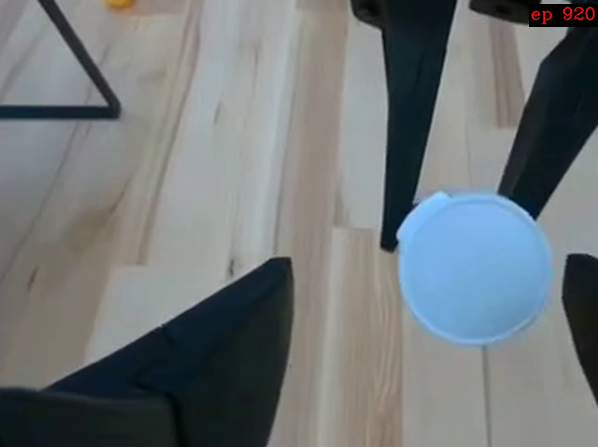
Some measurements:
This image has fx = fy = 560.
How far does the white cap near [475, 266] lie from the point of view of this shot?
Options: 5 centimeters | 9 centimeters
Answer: 9 centimeters
